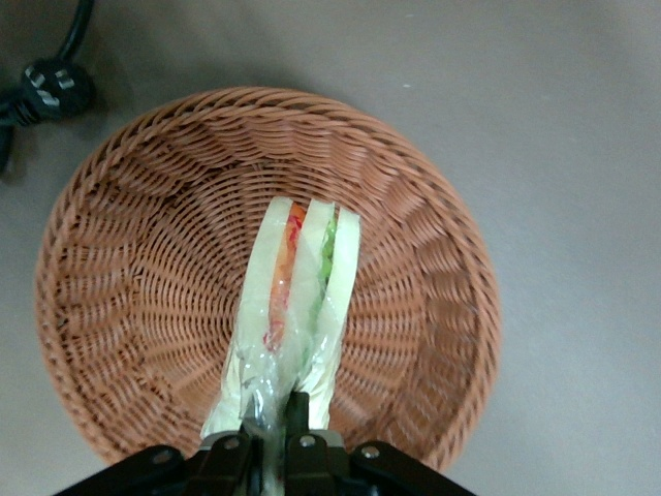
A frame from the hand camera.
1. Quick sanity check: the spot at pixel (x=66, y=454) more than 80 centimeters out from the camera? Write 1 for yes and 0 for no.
0
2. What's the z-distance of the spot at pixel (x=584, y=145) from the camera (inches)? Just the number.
10.6
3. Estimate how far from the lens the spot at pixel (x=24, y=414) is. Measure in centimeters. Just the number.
33.8
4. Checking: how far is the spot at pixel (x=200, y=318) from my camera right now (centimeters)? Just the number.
29.5
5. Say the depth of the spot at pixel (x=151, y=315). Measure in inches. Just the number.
11.8
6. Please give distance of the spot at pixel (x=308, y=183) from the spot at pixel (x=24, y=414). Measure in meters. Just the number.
0.314
